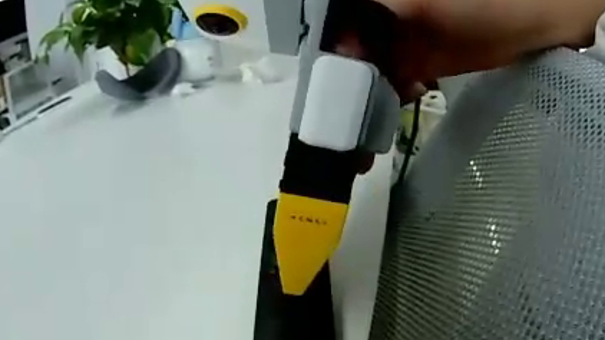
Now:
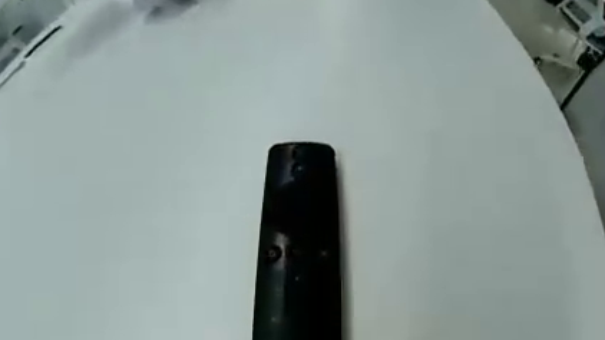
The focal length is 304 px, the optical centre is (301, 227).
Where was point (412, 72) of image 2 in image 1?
[219, 167]
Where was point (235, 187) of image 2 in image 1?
[57, 231]
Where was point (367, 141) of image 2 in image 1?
[136, 214]
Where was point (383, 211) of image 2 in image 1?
[107, 259]
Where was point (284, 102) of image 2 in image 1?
[116, 186]
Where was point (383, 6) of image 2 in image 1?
[259, 115]
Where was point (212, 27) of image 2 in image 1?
[130, 128]
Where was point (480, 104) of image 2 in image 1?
[263, 189]
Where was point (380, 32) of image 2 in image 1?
[229, 136]
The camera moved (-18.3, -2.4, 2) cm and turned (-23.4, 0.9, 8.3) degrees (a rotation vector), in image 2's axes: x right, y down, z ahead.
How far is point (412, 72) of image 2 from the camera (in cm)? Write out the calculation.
Match in image 1: (219, 167)
Lens distortion: too large to triangulate
Depth ≈ 20.8 cm
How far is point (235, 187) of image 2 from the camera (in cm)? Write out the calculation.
Match in image 1: (57, 231)
Lens distortion: too large to triangulate
Depth ≈ 17.2 cm
